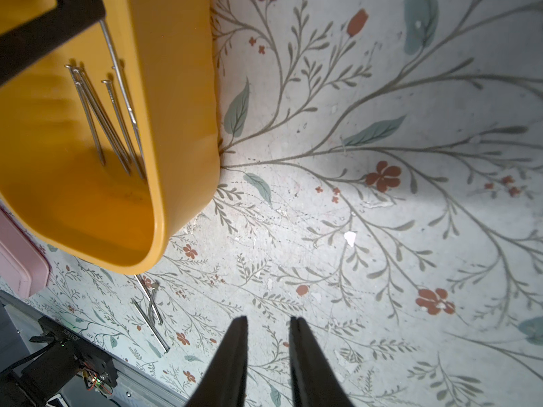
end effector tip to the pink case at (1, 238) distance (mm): 434
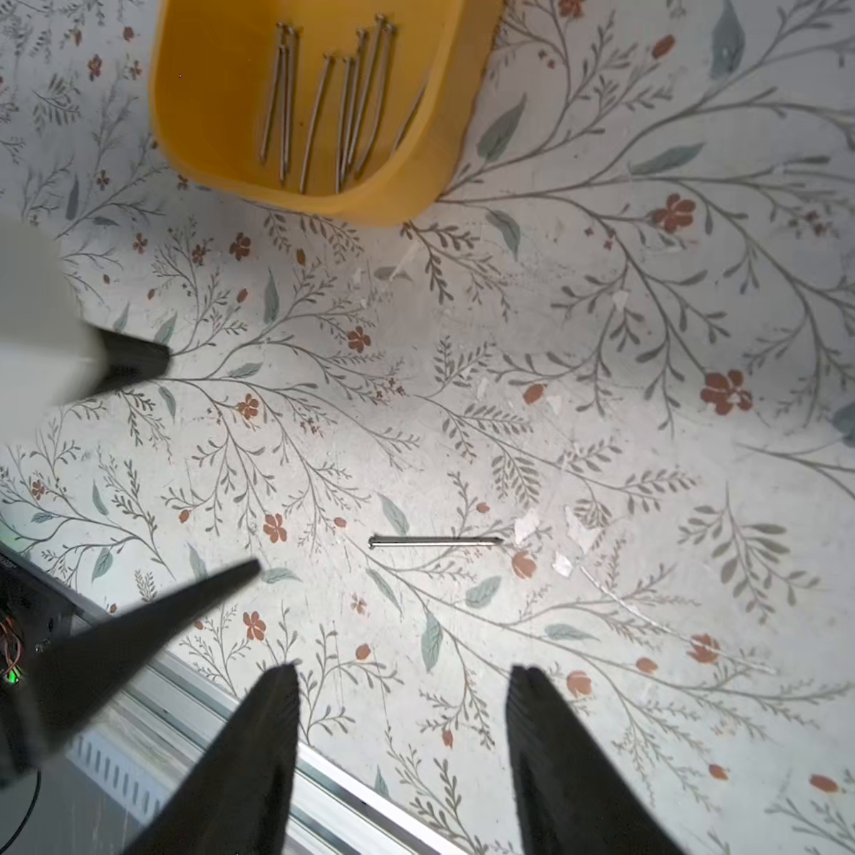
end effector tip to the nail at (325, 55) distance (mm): 305
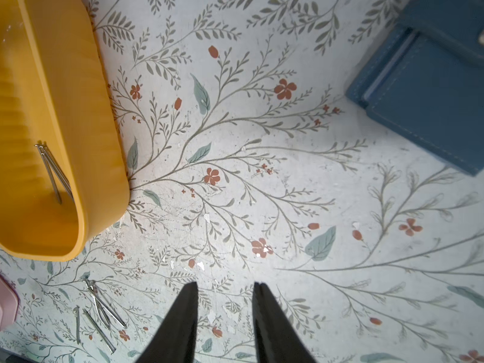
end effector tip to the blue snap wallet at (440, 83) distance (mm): 151
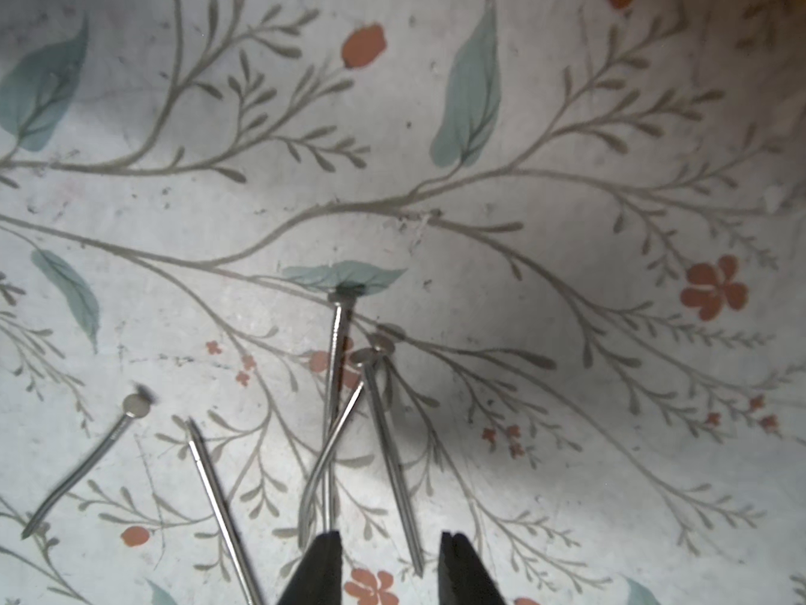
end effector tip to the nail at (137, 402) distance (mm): 79
